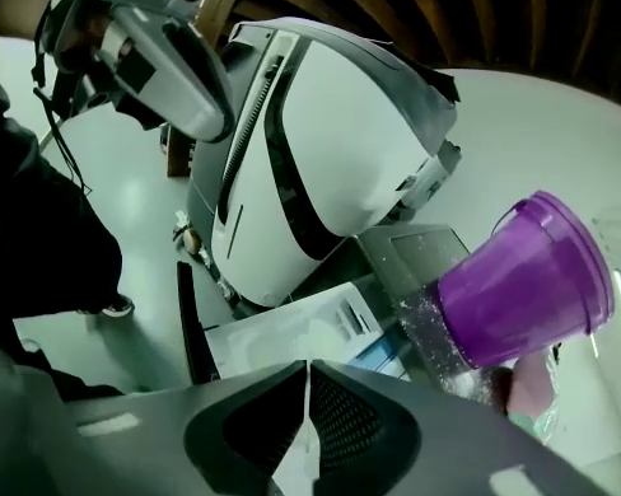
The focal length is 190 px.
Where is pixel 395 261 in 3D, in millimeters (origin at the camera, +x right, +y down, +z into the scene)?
(88, 13, 189)

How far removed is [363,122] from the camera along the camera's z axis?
0.313 metres

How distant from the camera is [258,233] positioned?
0.519 metres

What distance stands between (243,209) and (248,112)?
0.249 meters

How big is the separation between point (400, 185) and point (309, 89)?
30.1 cm

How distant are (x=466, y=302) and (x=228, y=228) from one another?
0.618 m

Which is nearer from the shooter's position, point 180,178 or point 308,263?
point 308,263

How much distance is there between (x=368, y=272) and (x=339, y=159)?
0.893ft

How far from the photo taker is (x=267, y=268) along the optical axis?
0.575 meters

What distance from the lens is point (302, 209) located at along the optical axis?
44.1 cm

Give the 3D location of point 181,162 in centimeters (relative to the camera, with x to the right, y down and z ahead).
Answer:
(-96.1, -66.1, 124.5)

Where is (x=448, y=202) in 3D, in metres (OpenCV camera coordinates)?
(0.940, -0.329, 1.144)

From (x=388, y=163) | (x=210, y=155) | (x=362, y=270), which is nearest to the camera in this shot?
(x=362, y=270)

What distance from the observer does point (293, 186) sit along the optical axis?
1.382 ft

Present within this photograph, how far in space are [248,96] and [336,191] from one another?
0.323 meters

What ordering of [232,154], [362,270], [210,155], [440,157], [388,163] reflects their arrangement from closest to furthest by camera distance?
[362,270]
[388,163]
[232,154]
[210,155]
[440,157]

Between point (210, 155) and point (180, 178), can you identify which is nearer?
point (210, 155)

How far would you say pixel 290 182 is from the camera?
1.376ft

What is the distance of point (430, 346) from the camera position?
13.6 centimetres

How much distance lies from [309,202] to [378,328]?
31.6 cm

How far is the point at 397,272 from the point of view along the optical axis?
0.586 feet

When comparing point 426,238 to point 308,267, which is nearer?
point 426,238

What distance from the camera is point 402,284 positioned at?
171mm
